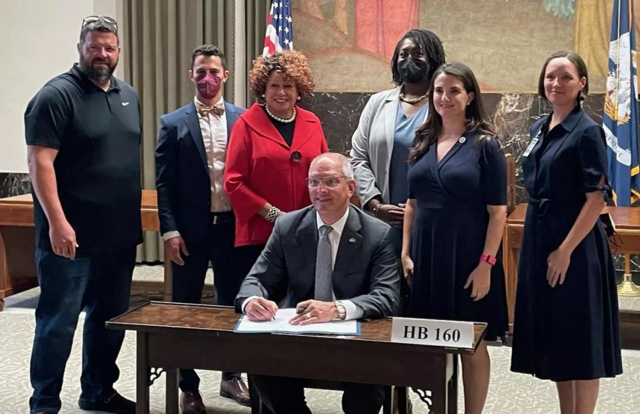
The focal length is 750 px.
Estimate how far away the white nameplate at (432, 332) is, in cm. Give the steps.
Endpoints: (390, 330), (474, 336)
Actual span ~ 24.9 cm
Span in pixels = sqrt((474 - 390)**2 + (336 - 330)**2) = 84 px
Distance = focal length * actual span / span in pixels = 750 * 24.9 / 84 = 222.3 cm
